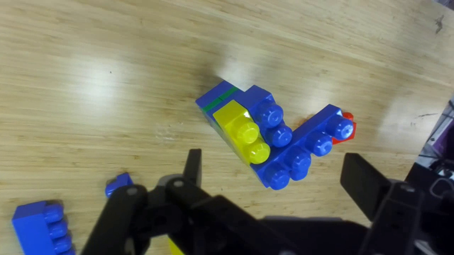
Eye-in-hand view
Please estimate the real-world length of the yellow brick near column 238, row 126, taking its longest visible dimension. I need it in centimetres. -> 7.8 centimetres or so.
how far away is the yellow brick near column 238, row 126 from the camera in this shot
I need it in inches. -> The yellow brick near column 238, row 126 sits about 10.7 inches away.
